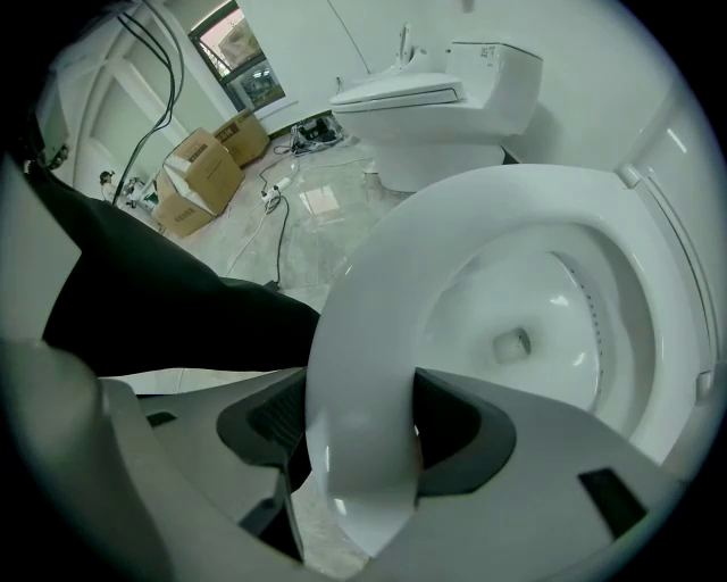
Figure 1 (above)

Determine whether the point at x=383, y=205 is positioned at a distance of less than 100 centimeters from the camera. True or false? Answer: True
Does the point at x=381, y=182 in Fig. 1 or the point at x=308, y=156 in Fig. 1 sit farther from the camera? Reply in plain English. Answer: Of the two, the point at x=381, y=182 in Fig. 1 and the point at x=308, y=156 in Fig. 1, the farther is the point at x=308, y=156 in Fig. 1.
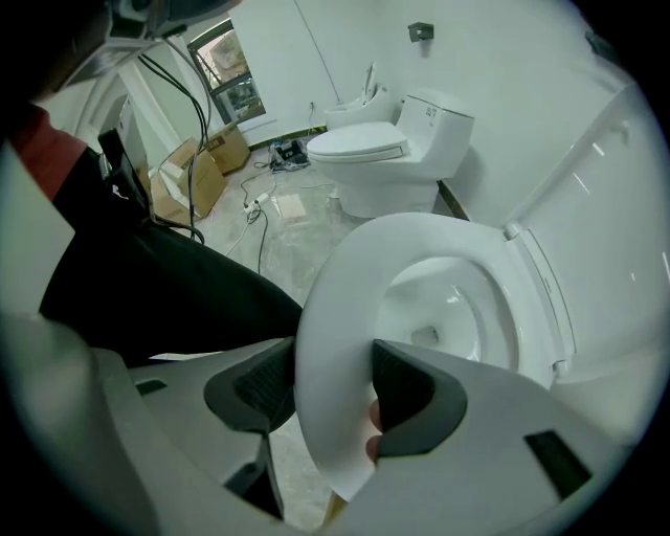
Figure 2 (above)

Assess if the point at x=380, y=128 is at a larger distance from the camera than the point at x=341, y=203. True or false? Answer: False
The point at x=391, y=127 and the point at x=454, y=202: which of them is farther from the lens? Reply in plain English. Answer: When the point at x=391, y=127 and the point at x=454, y=202 are compared by camera distance, the farther is the point at x=454, y=202.
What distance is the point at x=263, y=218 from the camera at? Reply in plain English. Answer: The distance between the lens and the point at x=263, y=218 is 106.0 centimeters.
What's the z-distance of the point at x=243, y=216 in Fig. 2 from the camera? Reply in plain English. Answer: The picture puts the point at x=243, y=216 in Fig. 2 at a depth of 111.2 centimeters.
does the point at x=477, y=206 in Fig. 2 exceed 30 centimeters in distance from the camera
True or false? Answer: True
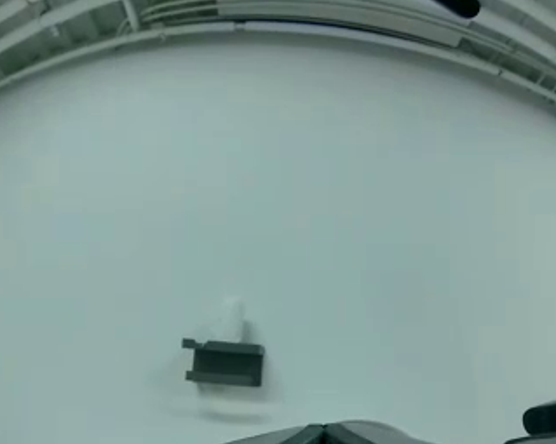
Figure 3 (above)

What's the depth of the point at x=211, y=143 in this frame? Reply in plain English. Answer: The point at x=211, y=143 sits 90.1 centimeters from the camera.
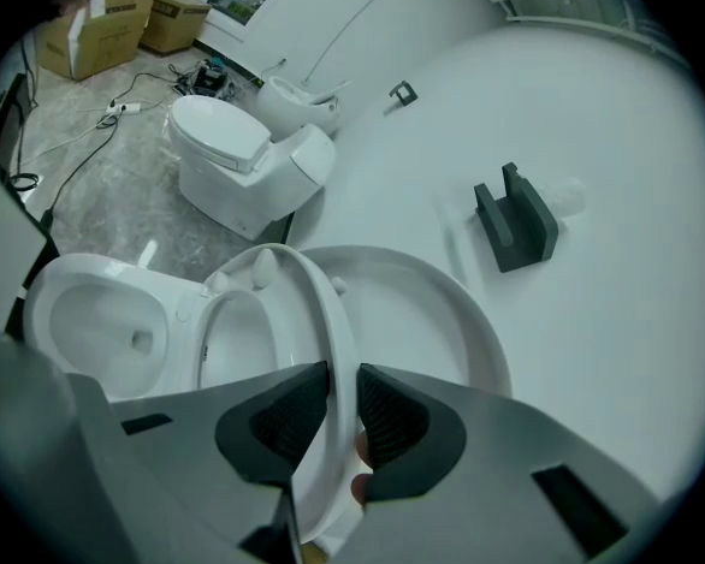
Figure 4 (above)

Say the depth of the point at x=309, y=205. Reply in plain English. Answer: The z-distance from the camera to the point at x=309, y=205 is 104.6 centimeters.
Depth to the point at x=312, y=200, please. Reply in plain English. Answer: The depth of the point at x=312, y=200 is 105.4 centimeters.
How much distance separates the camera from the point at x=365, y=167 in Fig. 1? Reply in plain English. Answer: The distance from the camera to the point at x=365, y=167 in Fig. 1 comes out to 88.0 centimeters.
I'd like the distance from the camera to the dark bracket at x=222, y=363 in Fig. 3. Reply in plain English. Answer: Along the camera's viewing axis, the dark bracket at x=222, y=363 in Fig. 3 is 53.3 centimeters out.
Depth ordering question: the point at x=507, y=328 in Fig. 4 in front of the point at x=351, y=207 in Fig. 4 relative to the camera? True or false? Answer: True
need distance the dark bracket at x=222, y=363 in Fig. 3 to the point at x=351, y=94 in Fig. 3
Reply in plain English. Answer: The dark bracket at x=222, y=363 in Fig. 3 and the point at x=351, y=94 in Fig. 3 sit about 104.6 centimeters from each other.
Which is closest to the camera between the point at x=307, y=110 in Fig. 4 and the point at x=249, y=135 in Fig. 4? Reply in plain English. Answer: Looking at the point at x=307, y=110 in Fig. 4 and the point at x=249, y=135 in Fig. 4, what sits nearer the lens is the point at x=249, y=135 in Fig. 4.
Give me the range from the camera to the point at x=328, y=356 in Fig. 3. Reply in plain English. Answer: The distance from the camera to the point at x=328, y=356 in Fig. 3 comes out to 54.9 centimeters.
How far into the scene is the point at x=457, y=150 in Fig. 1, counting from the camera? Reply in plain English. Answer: The z-distance from the camera to the point at x=457, y=150 in Fig. 1 is 50.3 centimeters.
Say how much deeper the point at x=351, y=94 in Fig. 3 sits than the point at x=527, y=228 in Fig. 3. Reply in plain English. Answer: Subtracting the depth of the point at x=527, y=228 in Fig. 3 from that of the point at x=351, y=94 in Fig. 3 gives 31.2 centimeters.
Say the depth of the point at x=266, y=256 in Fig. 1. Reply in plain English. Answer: The distance from the camera to the point at x=266, y=256 in Fig. 1 comes out to 77.0 centimeters.
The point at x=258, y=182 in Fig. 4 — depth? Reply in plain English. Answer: Along the camera's viewing axis, the point at x=258, y=182 in Fig. 4 is 57.8 centimeters out.
